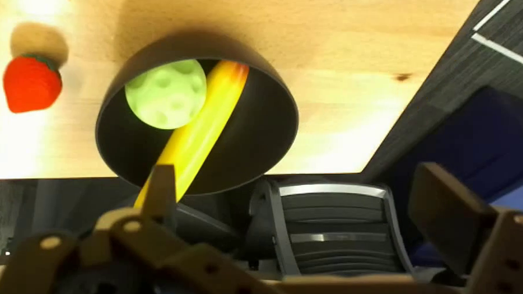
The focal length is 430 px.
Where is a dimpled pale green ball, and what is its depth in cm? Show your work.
Location: (166, 93)
Endpoints: (132, 110), (206, 83)
Apparent size = √((206 - 132)² + (110 - 83)²) = 79 px
True size ≈ 5.9 cm
Distance = focal length × true size / apparent size = 430 × 5.9 / 79 = 32.1 cm
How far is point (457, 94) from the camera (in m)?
1.648
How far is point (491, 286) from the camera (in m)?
0.084
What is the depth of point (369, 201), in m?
1.410
